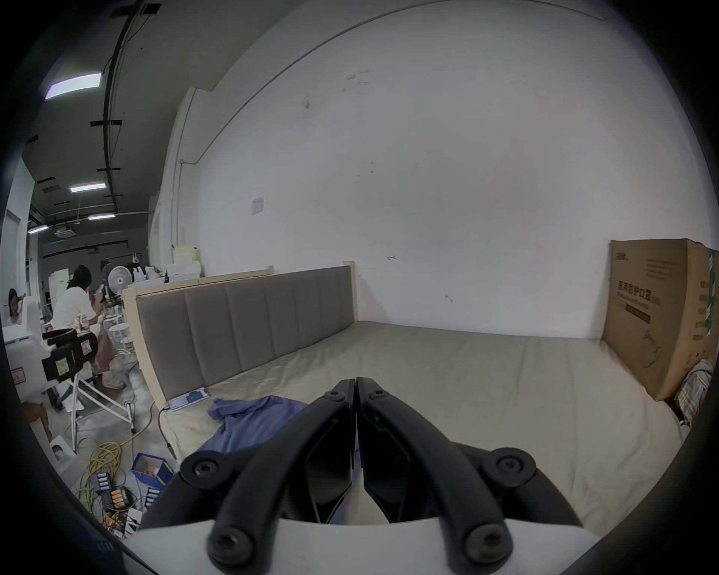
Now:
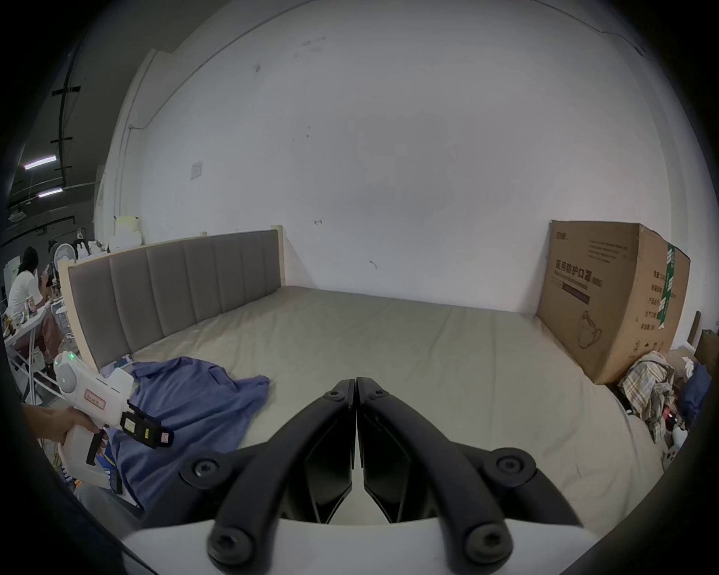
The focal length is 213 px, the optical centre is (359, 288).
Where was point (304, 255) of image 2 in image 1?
[378, 290]
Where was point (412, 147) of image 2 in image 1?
[479, 180]
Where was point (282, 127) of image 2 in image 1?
[345, 164]
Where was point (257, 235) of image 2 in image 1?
[333, 271]
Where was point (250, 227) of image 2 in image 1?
[320, 262]
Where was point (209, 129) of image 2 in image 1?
[267, 165]
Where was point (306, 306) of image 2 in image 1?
[386, 342]
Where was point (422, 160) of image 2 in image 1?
[489, 192]
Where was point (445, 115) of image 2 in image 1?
[504, 144]
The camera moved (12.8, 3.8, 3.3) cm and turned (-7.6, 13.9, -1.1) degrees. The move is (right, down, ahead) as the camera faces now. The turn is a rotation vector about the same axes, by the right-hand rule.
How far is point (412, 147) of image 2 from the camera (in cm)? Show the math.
Same point in image 1: (479, 180)
Lens distortion: too large to triangulate
Depth by eye ≈ 86.2 cm
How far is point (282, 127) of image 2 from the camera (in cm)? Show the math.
Same point in image 1: (345, 164)
Lens distortion: too large to triangulate
Depth by eye ≈ 103.6 cm
